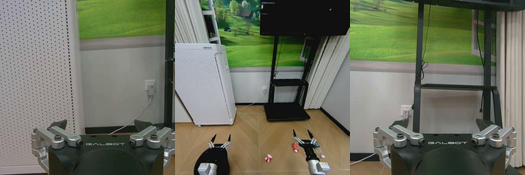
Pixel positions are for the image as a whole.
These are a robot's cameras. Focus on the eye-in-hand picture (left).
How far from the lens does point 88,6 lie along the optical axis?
0.843 meters

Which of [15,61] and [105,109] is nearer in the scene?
[15,61]

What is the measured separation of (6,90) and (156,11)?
0.984 metres

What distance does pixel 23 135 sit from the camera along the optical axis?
0.518m

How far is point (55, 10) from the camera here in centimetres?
44.8

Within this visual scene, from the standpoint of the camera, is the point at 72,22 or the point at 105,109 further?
the point at 105,109

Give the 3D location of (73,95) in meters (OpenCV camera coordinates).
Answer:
(-0.052, 0.031, 0.496)

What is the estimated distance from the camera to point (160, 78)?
2.901 ft

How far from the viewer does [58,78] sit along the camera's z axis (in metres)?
0.484

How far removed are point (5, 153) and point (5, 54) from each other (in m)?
0.401

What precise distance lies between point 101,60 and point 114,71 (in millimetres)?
121

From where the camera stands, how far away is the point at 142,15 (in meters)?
0.835

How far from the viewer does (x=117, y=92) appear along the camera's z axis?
2.983 ft

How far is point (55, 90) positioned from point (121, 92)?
1.822 ft

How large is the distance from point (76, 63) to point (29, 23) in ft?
0.711

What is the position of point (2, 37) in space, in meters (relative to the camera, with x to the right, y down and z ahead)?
(-0.306, -0.178, 0.461)

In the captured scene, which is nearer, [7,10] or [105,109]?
[7,10]

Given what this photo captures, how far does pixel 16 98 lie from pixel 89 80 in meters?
0.511

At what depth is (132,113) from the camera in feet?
3.031

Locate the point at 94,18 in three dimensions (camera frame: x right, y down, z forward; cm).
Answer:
(4.9, -46.0, 85.2)

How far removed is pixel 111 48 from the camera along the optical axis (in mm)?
872
